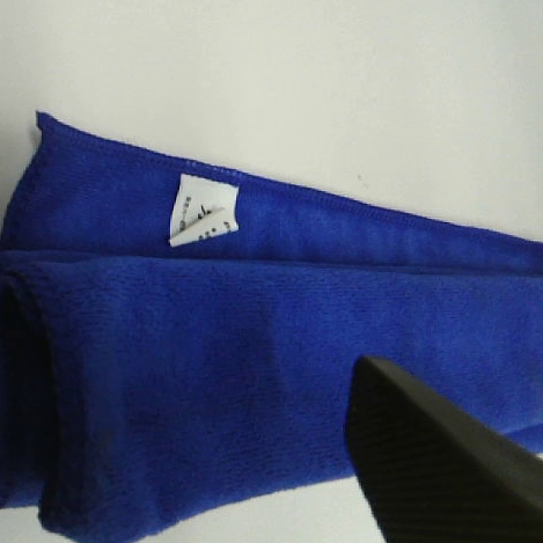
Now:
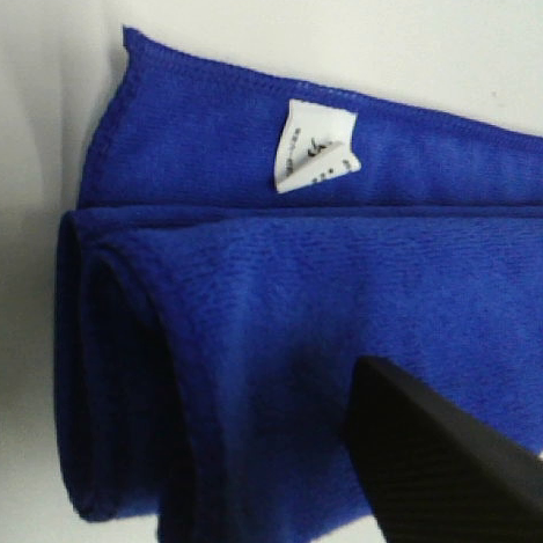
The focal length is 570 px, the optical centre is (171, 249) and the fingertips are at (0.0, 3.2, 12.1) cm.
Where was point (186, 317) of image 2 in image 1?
[64, 316]
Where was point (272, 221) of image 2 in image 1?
[151, 259]
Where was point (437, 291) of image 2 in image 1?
[291, 321]
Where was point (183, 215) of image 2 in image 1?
[82, 256]
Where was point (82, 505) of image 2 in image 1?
out of view
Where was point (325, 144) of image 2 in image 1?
[212, 209]
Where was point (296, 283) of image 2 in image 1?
[165, 304]
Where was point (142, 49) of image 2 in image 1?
[53, 129]
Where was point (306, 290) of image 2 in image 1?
[173, 310]
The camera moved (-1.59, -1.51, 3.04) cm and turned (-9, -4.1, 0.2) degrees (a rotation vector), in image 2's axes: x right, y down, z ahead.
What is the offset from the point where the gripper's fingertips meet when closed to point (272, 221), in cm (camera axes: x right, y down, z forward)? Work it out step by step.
Same point in image 1: (151, 259)
Lens distortion: small
Without the rotation = (151, 259) rotated by (9, 4.1, -0.2) degrees = (192, 169)
Shift in x = 192 - 272 = -80 px
Pixels from centre = 192 - 171 = 21 px
Depth = (focal length × move right - pixels from centre × move ahead) / shift = (570 × (-1.59) - 21 × 3.04) / (-80) = (-906.3 - 63.84) / (-80) = -970.14 / (-80) = 12.1 cm
Right of the camera = (x - centre x) × depth / focal length = (272 - 171) × 12.1 / 570 = 2.1 cm
Down from the camera = (y - centre y) × depth / focal length = (221 - 249) × 12.1 / 570 = -0.6 cm
Offset = (right, down, depth) - fingertips = (2.1, -0.6, 12.1) - (0.0, 3.2, 12.1) = (2.1, -3.8, 0.0) cm
Would the fingertips close on that exact spot? no
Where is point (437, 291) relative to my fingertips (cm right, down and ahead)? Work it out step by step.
Same point in image 1: (291, 321)
Lens distortion: small
Without the rotation = (291, 321) rotated by (9, 4.1, -0.2) degrees = (333, 231)
Shift in x = 333 - 437 = -104 px
Pixels from centre = 333 - 171 = 162 px
Depth = (focal length × move right - pixels from centre × move ahead) / shift = (570 × (-1.59) - 162 × 3.04) / (-104) = (-906.3 - 492.48) / (-104) = -1398.78 / (-104) = 13.4 cm
Right of the camera = (x - centre x) × depth / focal length = (437 - 171) × 13.4 / 570 = 6.3 cm
Down from the camera = (y - centre y) × depth / focal length = (291 - 249) × 13.4 / 570 = 1.0 cm
Offset = (right, down, depth) - fingertips = (6.3, 1.0, 13.4) - (0.0, 3.2, 12.1) = (6.3, -2.2, 1.3) cm
Would the fingertips close on that exact spot? no
